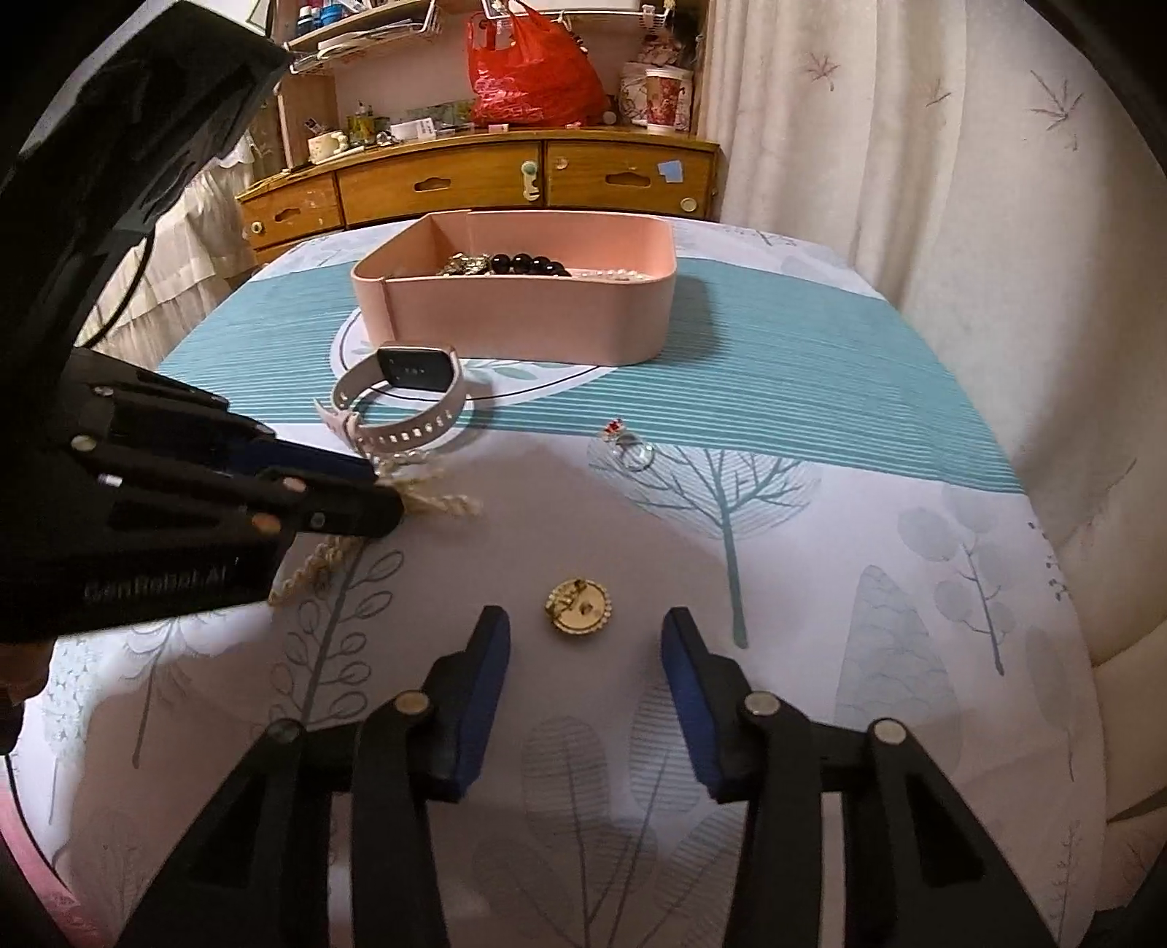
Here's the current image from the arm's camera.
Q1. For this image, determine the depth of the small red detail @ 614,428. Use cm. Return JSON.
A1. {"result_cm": 17}

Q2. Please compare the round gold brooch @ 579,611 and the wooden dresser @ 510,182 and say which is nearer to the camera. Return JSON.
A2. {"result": "round gold brooch"}

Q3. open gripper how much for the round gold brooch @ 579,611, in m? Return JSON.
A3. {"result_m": 0.02}

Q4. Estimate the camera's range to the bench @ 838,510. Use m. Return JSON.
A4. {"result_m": 0.16}

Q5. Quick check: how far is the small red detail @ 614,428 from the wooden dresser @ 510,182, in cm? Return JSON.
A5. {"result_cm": 86}

